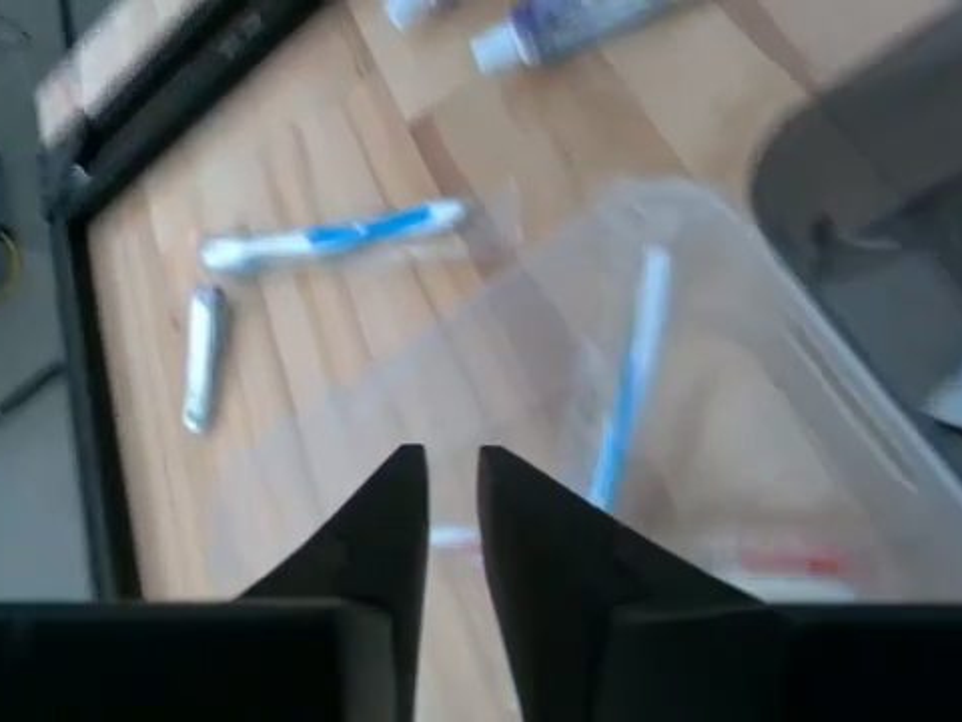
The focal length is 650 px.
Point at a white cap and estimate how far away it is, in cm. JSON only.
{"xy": [498, 47], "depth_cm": 28.5}
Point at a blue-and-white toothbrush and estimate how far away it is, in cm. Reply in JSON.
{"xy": [235, 253], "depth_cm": 35.8}
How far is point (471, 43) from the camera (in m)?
0.320
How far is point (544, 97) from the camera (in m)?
0.292
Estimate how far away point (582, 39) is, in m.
0.279
